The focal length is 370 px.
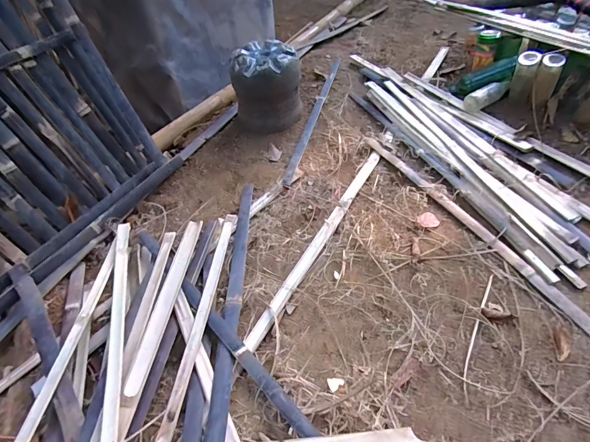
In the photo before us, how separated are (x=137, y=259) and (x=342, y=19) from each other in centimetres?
173.9

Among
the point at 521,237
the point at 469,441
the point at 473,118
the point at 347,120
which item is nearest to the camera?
the point at 469,441

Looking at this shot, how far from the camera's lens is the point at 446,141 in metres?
1.153

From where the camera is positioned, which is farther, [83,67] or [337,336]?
[83,67]

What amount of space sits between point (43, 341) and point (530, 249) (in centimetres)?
114.4

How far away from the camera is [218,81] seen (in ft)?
5.365

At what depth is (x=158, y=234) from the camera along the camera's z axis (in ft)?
3.505

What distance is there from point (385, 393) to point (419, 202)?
53.9 centimetres

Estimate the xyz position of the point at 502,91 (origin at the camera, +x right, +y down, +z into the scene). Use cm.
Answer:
(69.3, -43.0, 124.1)

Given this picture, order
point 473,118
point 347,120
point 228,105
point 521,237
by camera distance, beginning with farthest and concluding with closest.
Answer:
point 228,105
point 347,120
point 473,118
point 521,237

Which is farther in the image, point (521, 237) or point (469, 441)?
point (521, 237)

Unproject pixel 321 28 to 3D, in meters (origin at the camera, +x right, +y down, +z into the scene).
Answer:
(0.138, -1.006, 1.934)

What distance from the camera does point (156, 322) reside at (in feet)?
2.617

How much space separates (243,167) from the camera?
1.243m

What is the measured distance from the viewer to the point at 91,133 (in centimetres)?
112.6

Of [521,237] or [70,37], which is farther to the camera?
[70,37]

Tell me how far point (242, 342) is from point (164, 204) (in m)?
0.571

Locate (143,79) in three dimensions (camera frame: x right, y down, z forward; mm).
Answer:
(-611, -569, 1470)

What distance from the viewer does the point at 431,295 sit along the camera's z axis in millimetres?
839

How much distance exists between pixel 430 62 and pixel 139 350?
156.0cm

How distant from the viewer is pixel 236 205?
1.136 meters

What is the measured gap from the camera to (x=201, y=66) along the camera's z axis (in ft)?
5.069

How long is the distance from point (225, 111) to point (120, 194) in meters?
0.551
